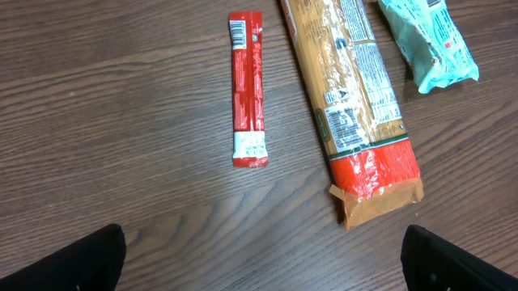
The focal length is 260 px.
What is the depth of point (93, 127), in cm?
23.8
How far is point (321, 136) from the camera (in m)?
0.26
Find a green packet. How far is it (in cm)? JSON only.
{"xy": [430, 43], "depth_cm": 26.5}
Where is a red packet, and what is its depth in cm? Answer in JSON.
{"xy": [251, 154], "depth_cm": 25.0}
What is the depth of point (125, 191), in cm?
23.6
